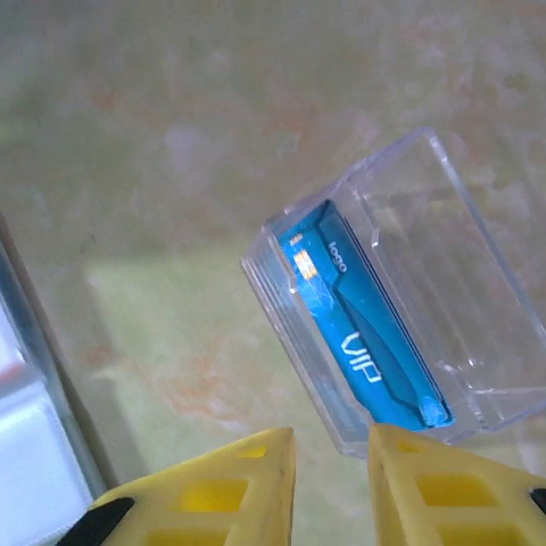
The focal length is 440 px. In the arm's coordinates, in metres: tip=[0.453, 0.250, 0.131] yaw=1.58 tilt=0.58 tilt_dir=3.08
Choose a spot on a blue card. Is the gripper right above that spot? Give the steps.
Blue card: pixel (355, 330)
Going straight down, the gripper lands at: (320, 390)
Offset right in the picture ~ 0.013 m
Offset up in the picture ~ 0.026 m
Picture right, in the arm's axes = (cos(yaw), sin(yaw)) = (cos(1.58), sin(1.58)) = (-0.009, 1.000)
Picture up, in the arm's axes = (-sin(yaw), cos(yaw)) = (-1.000, -0.009)
Move = offset right * picture right + offset up * picture up = 0.013 * (-0.009, 1.000) + 0.026 * (-1.000, -0.009) = (-0.026, 0.013) m
New position = tip + move = (0.453, 0.250) + (-0.026, 0.013) = (0.427, 0.263) m
Distance to move = sqrt((-0.026)**2 + 0.013**2) = 0.029 m
Lined up (within 0.02 m)? 0.029 >= 0.02, so no
